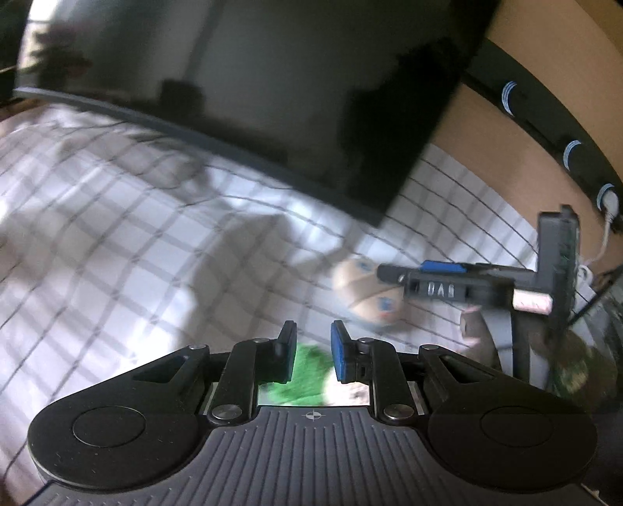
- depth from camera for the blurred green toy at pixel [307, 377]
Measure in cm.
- 22.5 centimetres
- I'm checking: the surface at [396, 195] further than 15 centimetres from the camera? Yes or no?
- Yes
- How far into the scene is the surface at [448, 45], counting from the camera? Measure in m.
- 0.228 metres
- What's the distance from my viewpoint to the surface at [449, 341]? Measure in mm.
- 380 millimetres
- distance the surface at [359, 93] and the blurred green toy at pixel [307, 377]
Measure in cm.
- 27.9 centimetres
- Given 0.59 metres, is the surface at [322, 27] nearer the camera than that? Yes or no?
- Yes
